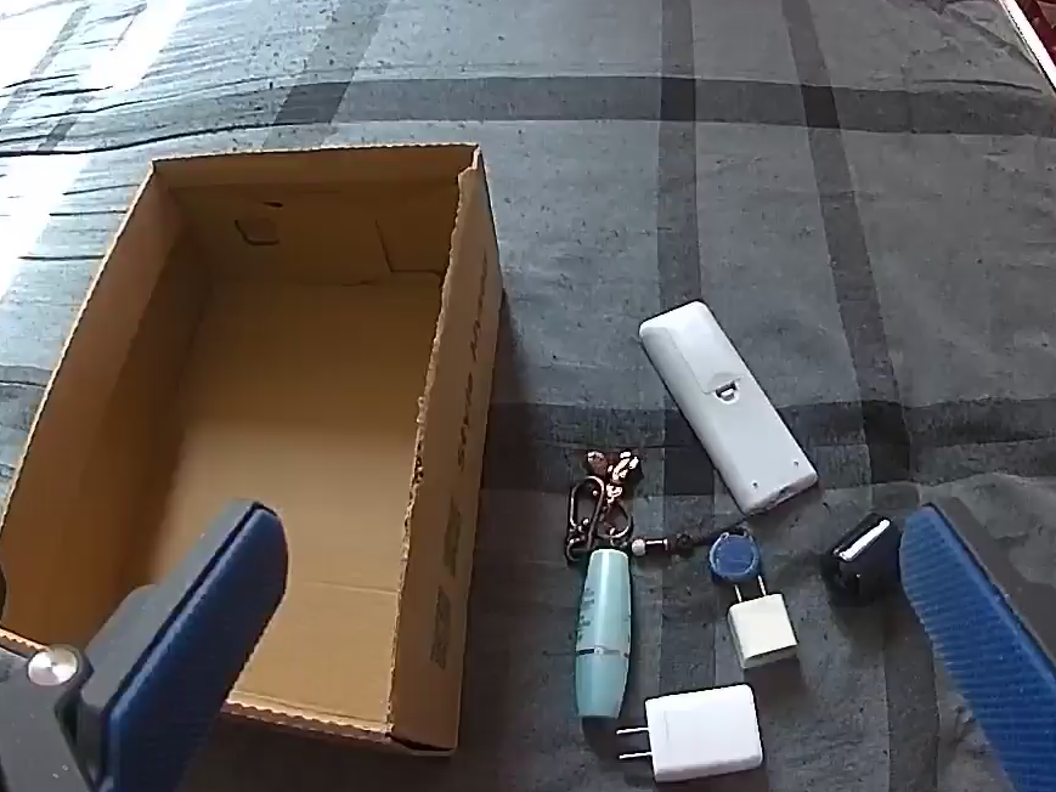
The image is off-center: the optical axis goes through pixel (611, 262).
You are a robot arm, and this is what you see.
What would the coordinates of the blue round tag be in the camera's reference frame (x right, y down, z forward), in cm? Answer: [6.9, 13.8, 36.2]
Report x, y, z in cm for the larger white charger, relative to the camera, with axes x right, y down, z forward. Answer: [4.5, 20.2, 29.6]
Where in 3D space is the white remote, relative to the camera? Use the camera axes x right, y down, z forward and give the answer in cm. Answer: [7.1, 6.5, 40.8]
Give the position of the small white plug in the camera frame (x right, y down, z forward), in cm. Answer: [7.6, 16.5, 32.7]
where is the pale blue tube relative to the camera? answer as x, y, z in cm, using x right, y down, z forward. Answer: [0.1, 16.4, 33.1]
